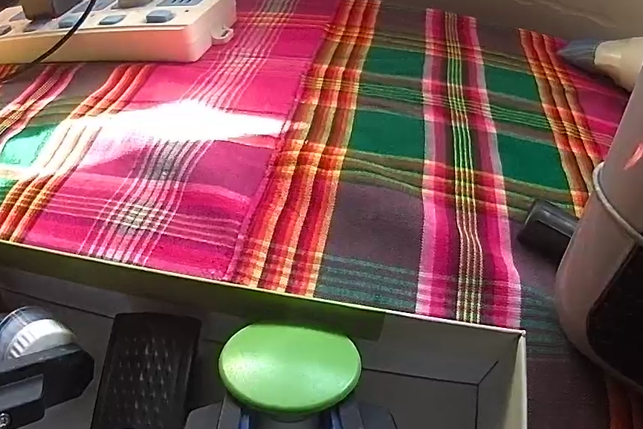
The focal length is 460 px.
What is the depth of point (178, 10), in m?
0.266
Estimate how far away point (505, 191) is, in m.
0.187
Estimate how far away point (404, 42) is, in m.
0.275
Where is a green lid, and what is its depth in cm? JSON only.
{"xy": [288, 372], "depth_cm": 10.0}
